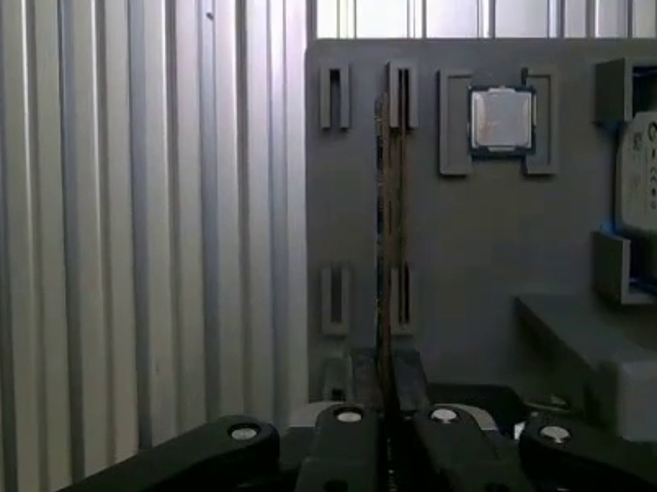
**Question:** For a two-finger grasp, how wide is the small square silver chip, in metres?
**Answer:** 0.03

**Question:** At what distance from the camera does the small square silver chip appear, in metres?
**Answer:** 0.34

